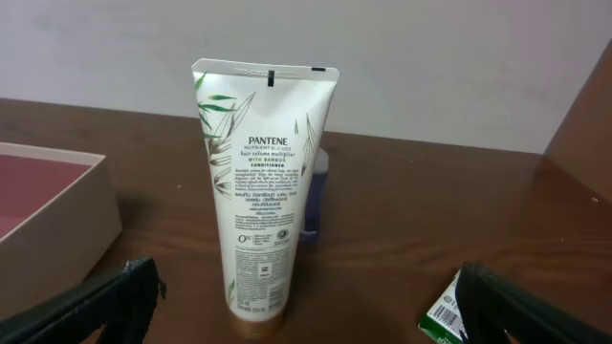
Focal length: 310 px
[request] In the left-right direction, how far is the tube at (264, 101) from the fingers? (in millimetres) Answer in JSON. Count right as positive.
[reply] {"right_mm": -21}
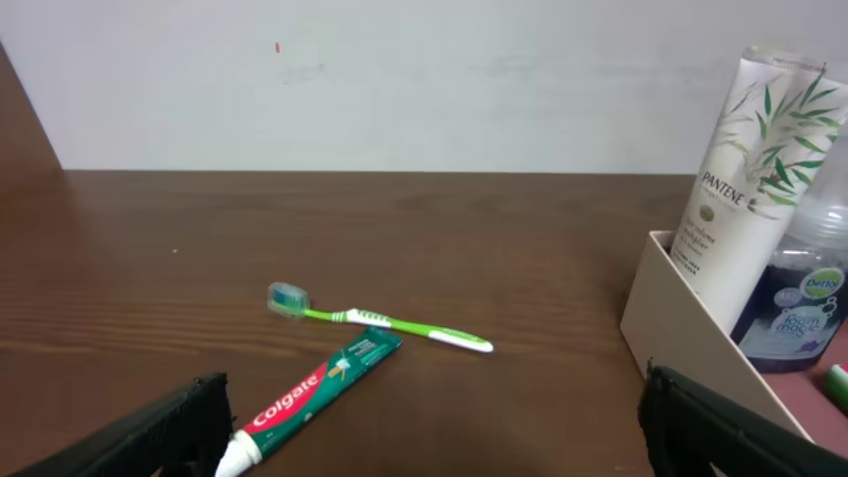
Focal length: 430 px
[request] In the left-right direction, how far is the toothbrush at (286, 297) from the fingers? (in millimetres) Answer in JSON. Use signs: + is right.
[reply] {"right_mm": -117}
